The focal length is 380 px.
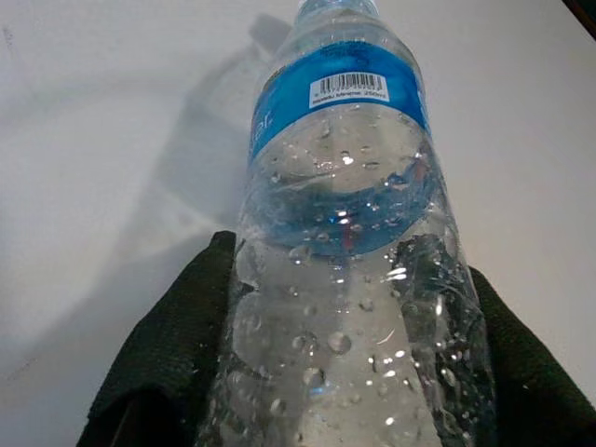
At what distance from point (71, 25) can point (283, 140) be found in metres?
0.094

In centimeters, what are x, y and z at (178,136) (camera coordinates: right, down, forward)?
(-4.0, -2.9, 13.0)

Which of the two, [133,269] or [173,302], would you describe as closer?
[173,302]

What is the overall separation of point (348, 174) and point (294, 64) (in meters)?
0.038

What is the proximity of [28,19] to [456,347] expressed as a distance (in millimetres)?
151

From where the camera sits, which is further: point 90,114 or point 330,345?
point 90,114

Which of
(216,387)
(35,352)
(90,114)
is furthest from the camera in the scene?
(90,114)

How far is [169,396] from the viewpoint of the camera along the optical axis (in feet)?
0.188

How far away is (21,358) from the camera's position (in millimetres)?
89

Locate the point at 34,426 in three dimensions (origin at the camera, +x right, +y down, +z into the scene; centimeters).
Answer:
(-5.7, 4.6, 8.5)

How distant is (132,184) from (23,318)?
4.5 cm

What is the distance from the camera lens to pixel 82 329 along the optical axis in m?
0.096

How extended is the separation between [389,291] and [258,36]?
138 millimetres

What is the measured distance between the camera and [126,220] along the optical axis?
111mm

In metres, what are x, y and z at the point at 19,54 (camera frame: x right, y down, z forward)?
(-0.083, -0.050, 0.116)

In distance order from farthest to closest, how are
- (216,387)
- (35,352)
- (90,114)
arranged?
(90,114) → (35,352) → (216,387)

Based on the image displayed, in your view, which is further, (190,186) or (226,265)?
(190,186)

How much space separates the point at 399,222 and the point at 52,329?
8.6 centimetres

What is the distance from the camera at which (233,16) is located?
0.536 ft

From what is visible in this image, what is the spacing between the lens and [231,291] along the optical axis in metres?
0.074

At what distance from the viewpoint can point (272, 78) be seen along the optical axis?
105 mm

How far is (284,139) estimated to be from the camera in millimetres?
88

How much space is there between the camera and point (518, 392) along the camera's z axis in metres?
0.063
